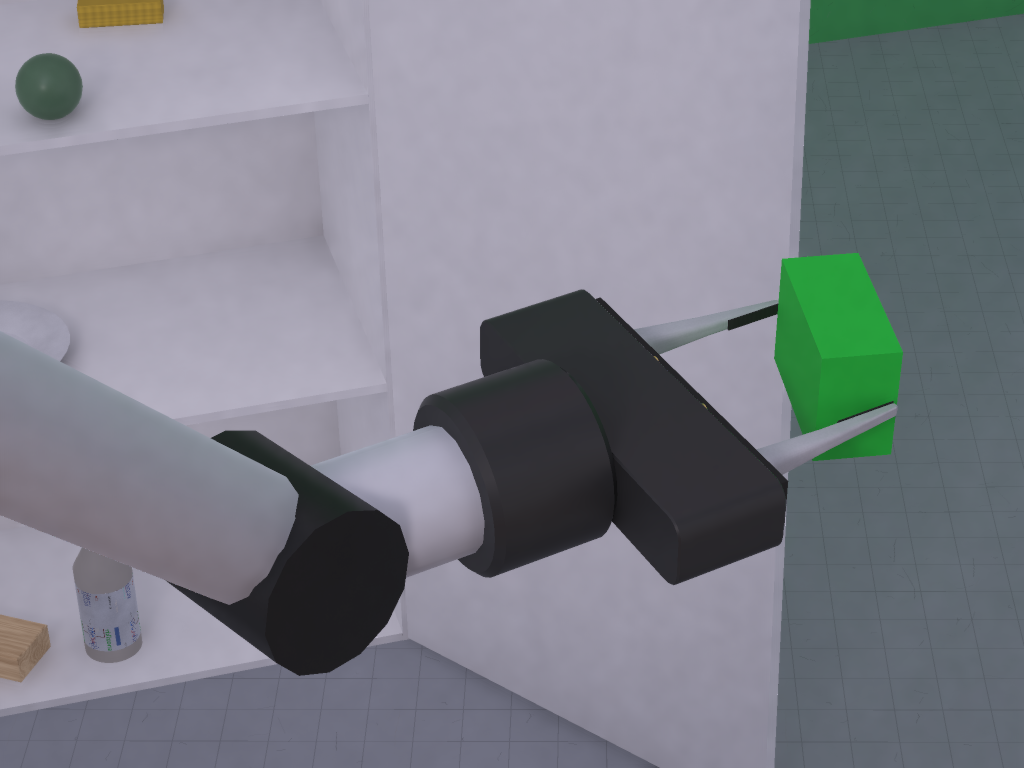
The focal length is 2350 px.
(1) Pixel (863, 69) and the block seen at (836, 349): which is further from the camera? Use a full sentence.
Solution: Measured from the camera, the farther of pixel (863, 69) and the block seen at (836, 349) is pixel (863, 69).
(2) Say how much deeper pixel (606, 541) sits than pixel (604, 482). Tell me briefly.
Solution: The range offset of pixel (606, 541) beyond pixel (604, 482) is 1.27 metres.
(3) Please report the distance between the lens and pixel (440, 575). Tell me briefly.
Solution: The camera is separated from pixel (440, 575) by 2.30 metres.
(4) Looking at this photo, would you say pixel (782, 496) is nearer to the camera than pixel (613, 723)? (Y/N)
Solution: Y.
(5) Give the depth of pixel (742, 255) relative to the camera. Use a full sentence.
Solution: Seen from the camera, pixel (742, 255) lies at a depth of 1.85 metres.
